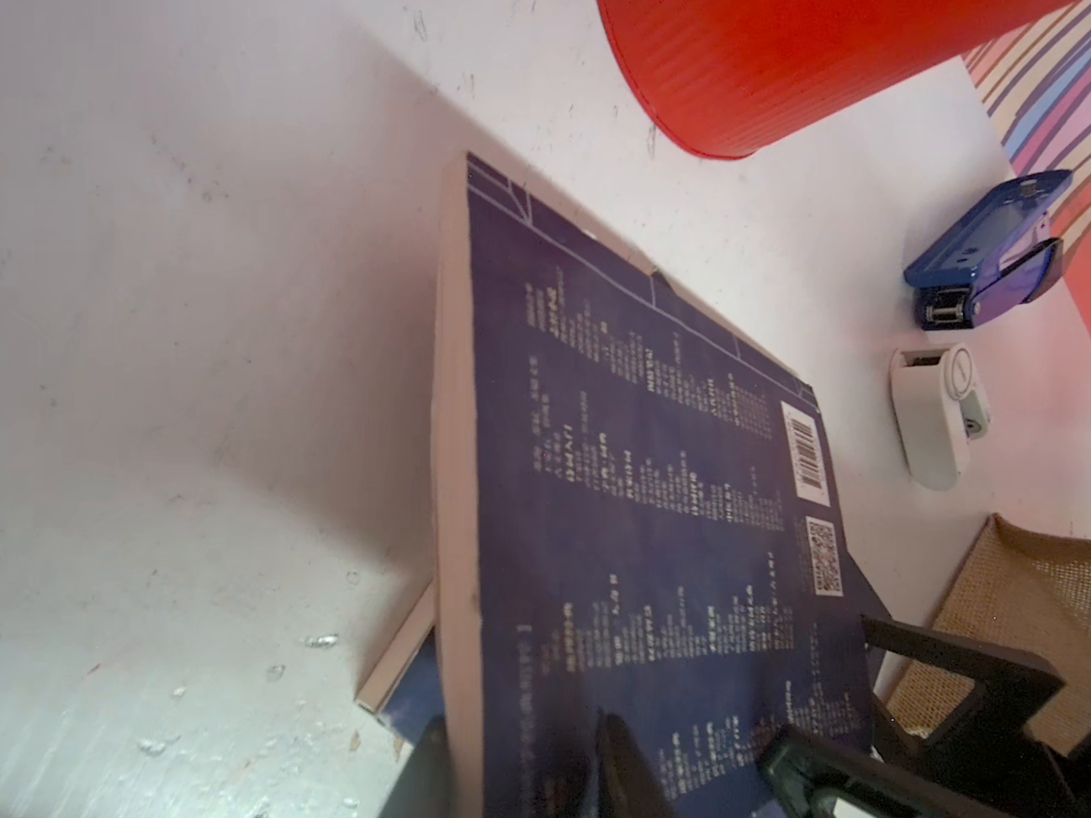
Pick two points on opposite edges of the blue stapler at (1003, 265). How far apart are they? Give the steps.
Actual span ≈ 6.0 cm
Edges: (974, 205), (1021, 302)
Span in the image = √((1021 - 974)² + (302 - 205)²) = 108 px
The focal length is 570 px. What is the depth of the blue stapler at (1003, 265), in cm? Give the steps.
Distance = focal length × actual span / span in the image = 570 × 6.0 / 108 = 31.7 cm
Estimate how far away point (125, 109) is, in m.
0.12
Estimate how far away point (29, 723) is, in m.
0.11
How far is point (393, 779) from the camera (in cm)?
14.8
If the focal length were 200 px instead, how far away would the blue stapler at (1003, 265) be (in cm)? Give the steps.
Distance = focal length × actual span / span in the image = 200 × 6.0 / 108 = 11.1 cm
